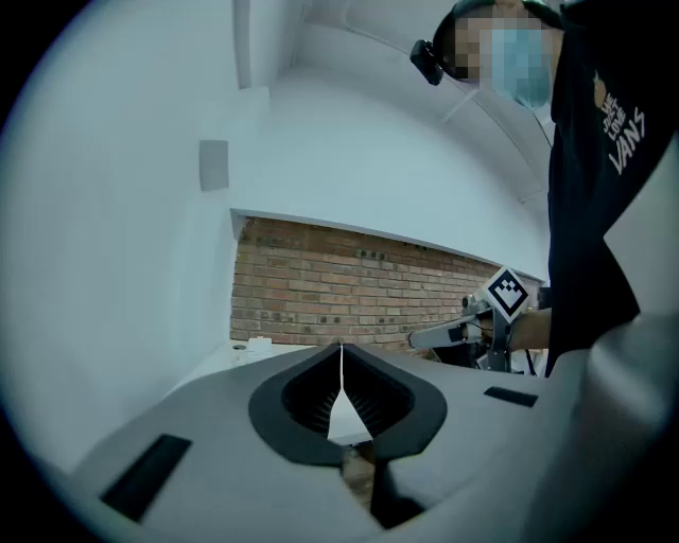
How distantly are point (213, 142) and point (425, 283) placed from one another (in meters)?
1.512

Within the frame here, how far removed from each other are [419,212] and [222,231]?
1.167m

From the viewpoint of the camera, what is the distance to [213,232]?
22.79 inches

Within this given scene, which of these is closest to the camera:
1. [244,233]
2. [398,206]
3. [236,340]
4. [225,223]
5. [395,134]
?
[225,223]

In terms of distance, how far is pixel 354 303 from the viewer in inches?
37.47

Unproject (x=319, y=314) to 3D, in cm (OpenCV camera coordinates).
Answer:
(-11.9, 25.5, 88.4)

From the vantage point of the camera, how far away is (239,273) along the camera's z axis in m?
0.781

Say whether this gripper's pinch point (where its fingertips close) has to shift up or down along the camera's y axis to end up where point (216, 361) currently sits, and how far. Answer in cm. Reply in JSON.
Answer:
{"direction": "down", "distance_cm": 30.6}

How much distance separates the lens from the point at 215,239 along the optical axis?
584 millimetres

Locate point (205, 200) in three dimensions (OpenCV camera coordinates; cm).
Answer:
(-62.9, -32.0, 57.8)

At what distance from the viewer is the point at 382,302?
39.67 inches

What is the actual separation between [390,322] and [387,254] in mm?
466

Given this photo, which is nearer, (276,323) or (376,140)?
(276,323)

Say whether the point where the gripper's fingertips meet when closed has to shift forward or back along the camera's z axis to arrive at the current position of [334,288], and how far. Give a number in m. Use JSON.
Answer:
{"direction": "forward", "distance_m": 0.817}

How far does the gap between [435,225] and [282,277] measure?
108.0 cm

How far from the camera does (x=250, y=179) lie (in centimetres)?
69.9

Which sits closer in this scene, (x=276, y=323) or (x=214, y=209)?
(x=214, y=209)

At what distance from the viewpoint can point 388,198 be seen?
36.69 inches

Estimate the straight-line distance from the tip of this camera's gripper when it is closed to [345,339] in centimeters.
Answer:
87.9

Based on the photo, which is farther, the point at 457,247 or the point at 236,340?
the point at 457,247

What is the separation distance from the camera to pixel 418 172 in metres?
1.055

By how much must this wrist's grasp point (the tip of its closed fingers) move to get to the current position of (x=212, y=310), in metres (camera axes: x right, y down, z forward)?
(-0.571, 0.125, 0.473)

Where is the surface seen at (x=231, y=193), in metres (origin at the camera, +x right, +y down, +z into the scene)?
(-0.525, -0.368, 0.642)

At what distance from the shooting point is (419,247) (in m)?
1.154

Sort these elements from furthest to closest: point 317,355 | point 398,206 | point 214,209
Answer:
point 398,206 → point 214,209 → point 317,355

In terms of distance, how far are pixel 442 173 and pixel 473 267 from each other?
3.218 ft

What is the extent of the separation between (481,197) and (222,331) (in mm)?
2505
